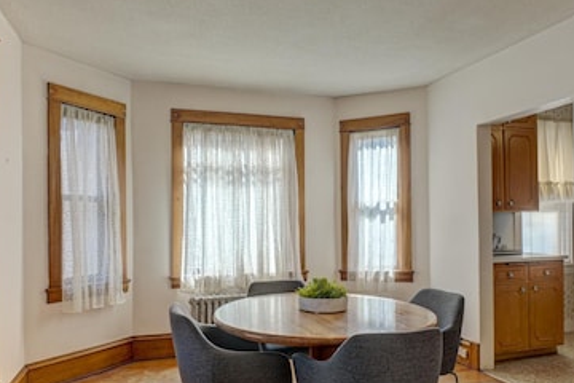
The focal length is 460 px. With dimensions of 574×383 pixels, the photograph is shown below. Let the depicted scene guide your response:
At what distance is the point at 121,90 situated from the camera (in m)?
4.23

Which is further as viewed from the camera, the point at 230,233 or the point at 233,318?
the point at 230,233

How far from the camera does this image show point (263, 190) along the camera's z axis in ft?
14.8

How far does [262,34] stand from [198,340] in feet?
7.03

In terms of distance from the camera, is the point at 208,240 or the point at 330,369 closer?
the point at 330,369

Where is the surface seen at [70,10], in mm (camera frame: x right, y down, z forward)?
(-1324, -1097, 2908)

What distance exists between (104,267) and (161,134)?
132 cm

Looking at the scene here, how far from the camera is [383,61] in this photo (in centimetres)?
379

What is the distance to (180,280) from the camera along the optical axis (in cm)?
425

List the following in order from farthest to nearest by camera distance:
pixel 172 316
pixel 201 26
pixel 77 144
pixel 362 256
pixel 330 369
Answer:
pixel 362 256 > pixel 77 144 > pixel 201 26 > pixel 172 316 > pixel 330 369

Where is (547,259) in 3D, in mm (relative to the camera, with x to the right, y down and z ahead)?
(2395, 634, 4166)

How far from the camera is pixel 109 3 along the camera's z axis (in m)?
2.83

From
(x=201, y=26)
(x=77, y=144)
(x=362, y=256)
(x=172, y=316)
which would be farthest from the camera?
(x=362, y=256)

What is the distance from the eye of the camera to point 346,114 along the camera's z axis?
482 centimetres

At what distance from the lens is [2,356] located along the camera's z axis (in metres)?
2.79

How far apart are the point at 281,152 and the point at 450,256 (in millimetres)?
1881

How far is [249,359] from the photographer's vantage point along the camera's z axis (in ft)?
6.99

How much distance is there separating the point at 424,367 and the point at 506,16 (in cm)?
235

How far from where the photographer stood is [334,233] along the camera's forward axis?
15.6ft

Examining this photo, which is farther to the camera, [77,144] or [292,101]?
[292,101]

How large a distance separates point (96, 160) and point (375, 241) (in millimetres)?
2671

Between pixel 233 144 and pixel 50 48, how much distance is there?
5.55 feet

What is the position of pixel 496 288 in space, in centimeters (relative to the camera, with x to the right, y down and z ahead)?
(183, 85, 395)
